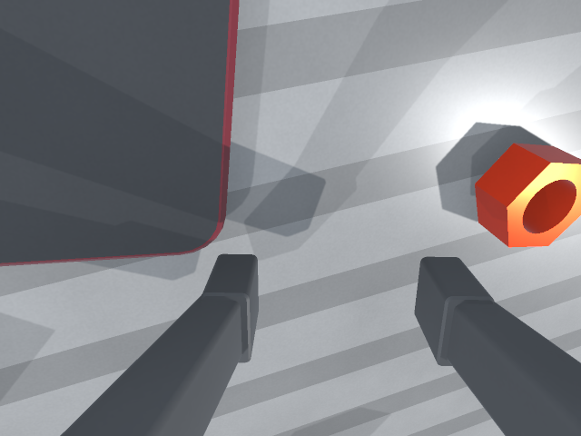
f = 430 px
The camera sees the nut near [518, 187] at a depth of 112 millimetres.
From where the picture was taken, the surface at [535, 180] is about 110 millimetres away.
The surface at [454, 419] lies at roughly 193 millimetres from the camera.
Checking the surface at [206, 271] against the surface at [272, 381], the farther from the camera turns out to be the surface at [272, 381].
